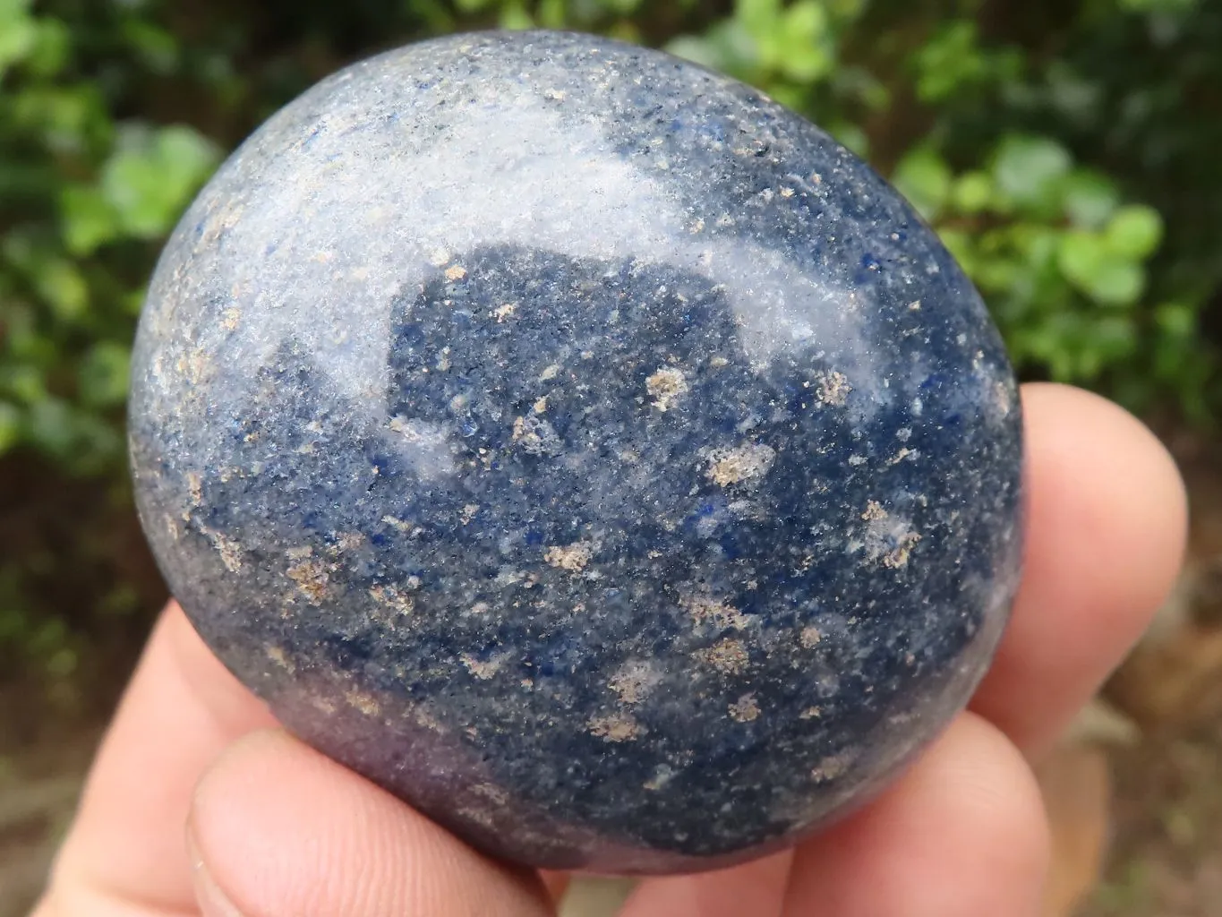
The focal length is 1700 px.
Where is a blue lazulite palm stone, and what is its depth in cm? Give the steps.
Location: (576, 448)
Opposite edges: (186, 221), (974, 680)
Span in pixels = sqrt((974 - 186)**2 + (680 - 221)**2) = 912 px
Physical span ~ 5.8 cm
Distance from the camera = focal length * physical span / span in pixels = 1700 * 5.8 / 912 = 10.8 cm
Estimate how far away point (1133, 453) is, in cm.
13.4
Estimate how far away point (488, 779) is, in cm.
11.1
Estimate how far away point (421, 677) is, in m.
0.11
